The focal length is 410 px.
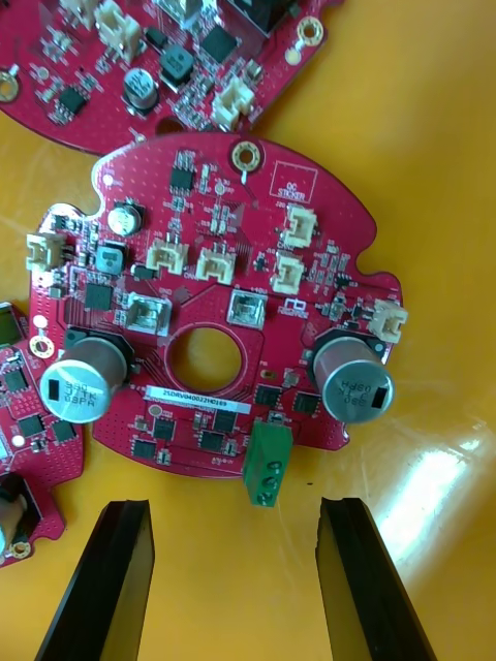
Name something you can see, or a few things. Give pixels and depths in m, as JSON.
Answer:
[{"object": "red circuit board", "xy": [207, 311], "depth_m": 0.101}]

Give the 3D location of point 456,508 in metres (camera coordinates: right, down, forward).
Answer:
(0.065, 0.056, 0.119)

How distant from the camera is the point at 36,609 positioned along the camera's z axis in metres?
0.131

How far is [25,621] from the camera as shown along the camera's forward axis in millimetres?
132

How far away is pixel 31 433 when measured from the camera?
0.374 feet

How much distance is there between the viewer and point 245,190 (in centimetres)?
9.1

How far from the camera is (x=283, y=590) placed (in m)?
0.127

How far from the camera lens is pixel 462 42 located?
96mm

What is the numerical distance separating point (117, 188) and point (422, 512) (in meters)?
0.123

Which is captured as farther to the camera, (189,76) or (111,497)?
(111,497)

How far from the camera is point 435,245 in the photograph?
105 mm

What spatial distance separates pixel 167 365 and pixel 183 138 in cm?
5.5

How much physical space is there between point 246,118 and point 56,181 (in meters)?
0.052

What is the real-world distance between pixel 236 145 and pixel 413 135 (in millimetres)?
46

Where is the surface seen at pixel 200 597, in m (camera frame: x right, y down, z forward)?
(-0.012, 0.089, 0.128)

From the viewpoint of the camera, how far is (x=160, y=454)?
0.378ft

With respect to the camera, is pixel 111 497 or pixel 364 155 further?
pixel 111 497
